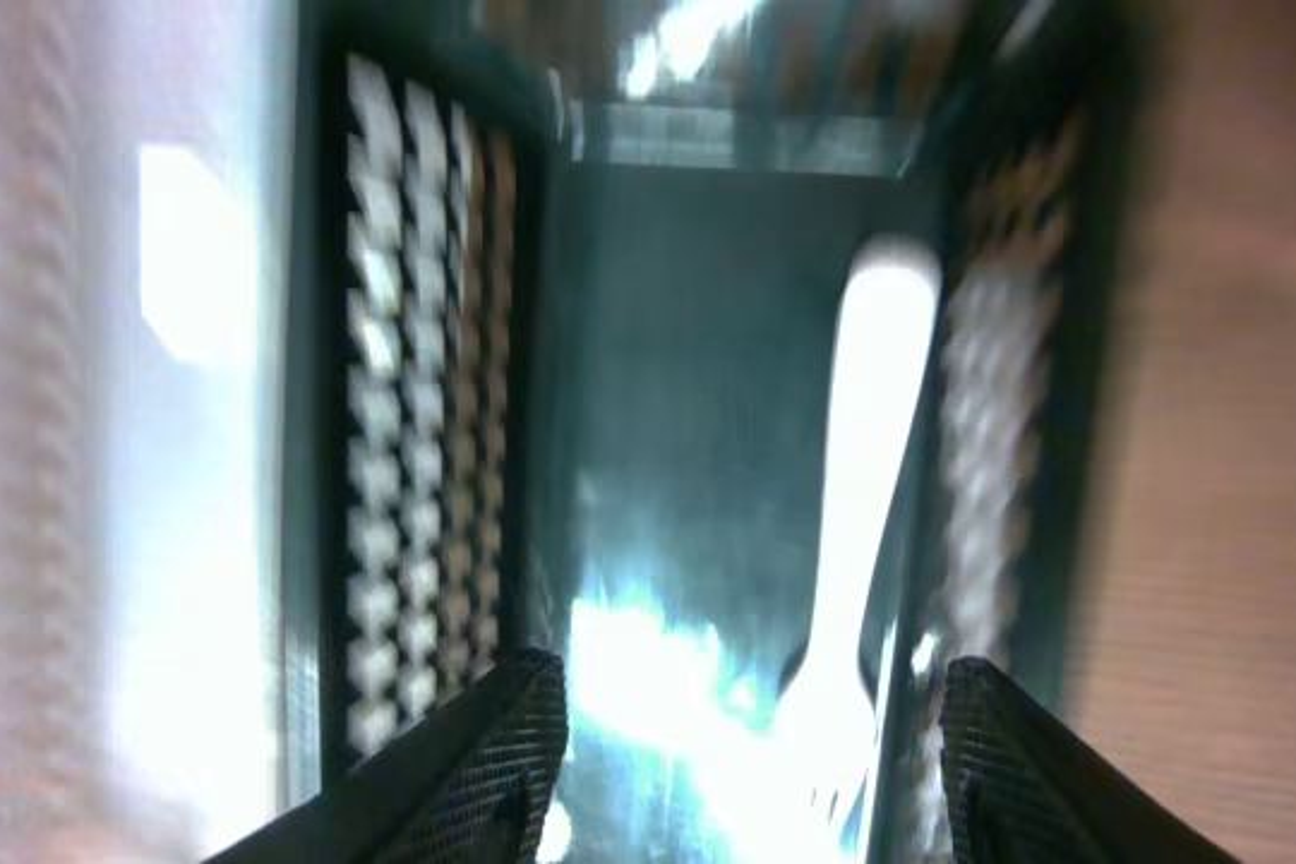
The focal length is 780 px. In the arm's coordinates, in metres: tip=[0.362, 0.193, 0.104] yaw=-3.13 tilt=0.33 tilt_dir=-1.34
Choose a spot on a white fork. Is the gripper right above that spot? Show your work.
White fork: pixel (886, 322)
Spot straight below the gripper: (782, 515)
Offset right in the picture ≈ 0.027 m
Offset up in the picture ≈ 0.051 m
Picture right, in the arm's axes = (cos(yaw), sin(yaw)) = (cos(-3.13), sin(-3.13)) = (-1.000, -0.012)
Picture up, in the arm's axes = (-sin(yaw), cos(yaw)) = (0.012, -1.000)
Move = offset right × picture right + offset up × picture up = 0.027 × (-1.000, -0.012) + 0.051 × (0.012, -1.000) = (-0.026, -0.051) m
Target = tip + move = (0.362, 0.193) + (-0.026, -0.051) = (0.336, 0.142) m
Distance to move = √((-0.026)² + (-0.051)²) = 0.057 m
Lined up (within 0.02 m)? 0.057 ≥ 0.02, so no
